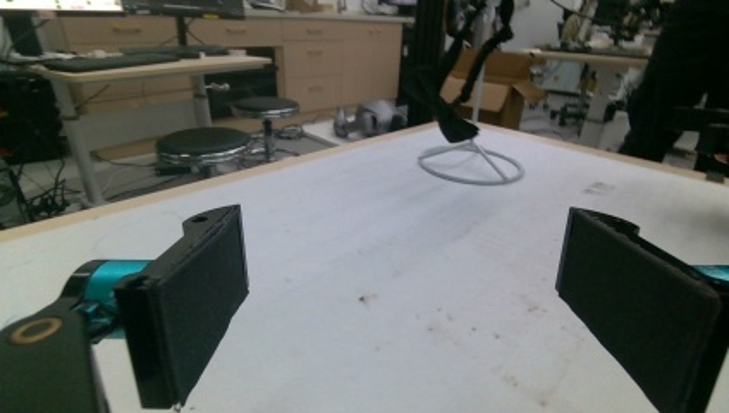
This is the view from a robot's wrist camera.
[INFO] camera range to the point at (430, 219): 365mm
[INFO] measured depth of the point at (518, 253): 314mm
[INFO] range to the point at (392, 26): 3428mm
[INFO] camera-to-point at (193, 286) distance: 71mm
